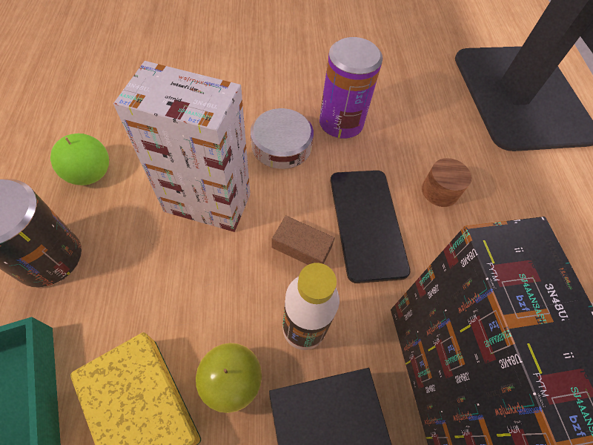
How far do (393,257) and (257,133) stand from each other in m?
0.236

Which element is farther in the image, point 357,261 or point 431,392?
point 357,261

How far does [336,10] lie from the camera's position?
0.720 metres

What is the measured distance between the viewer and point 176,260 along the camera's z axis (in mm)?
464

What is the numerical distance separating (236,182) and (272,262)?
0.351 feet

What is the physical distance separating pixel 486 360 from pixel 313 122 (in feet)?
1.350

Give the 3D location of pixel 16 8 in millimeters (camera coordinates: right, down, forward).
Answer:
(-478, -365, 673)

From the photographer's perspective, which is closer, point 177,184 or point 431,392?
point 431,392

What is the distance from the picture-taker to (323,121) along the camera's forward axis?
0.559 metres

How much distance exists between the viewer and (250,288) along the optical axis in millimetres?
452

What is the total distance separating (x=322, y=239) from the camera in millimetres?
460

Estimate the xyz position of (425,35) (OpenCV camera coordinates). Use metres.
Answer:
(0.229, -0.330, 0.698)

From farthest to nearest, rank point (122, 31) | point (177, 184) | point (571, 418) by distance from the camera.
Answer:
1. point (122, 31)
2. point (177, 184)
3. point (571, 418)

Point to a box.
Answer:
(302, 242)

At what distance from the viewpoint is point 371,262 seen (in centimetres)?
46.8

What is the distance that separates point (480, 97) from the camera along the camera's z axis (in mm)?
614

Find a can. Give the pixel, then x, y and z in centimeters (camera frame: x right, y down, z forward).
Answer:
[33, 238], at (-24.9, 1.5, 37.4)

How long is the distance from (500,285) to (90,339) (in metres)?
0.393

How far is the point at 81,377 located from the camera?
1.183 feet
